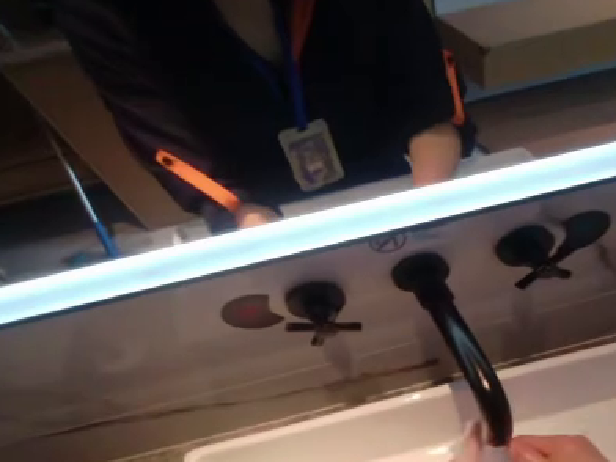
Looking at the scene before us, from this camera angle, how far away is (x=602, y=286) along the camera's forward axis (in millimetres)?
545

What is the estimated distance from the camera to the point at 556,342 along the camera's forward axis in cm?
62.1

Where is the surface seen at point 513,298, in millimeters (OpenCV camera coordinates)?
(233, 97, 540)

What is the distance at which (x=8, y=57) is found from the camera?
222.2 centimetres

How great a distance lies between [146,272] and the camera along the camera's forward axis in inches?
14.34

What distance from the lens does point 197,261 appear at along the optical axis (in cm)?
36.4

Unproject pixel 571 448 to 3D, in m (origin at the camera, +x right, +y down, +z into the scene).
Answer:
(0.210, 0.227, 0.339)

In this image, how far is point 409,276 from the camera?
446 mm

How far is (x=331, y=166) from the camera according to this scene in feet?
2.58

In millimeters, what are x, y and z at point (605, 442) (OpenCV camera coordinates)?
(364, 337, 515)

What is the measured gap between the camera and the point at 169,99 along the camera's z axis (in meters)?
0.69

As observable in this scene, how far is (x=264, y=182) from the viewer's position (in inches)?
29.75
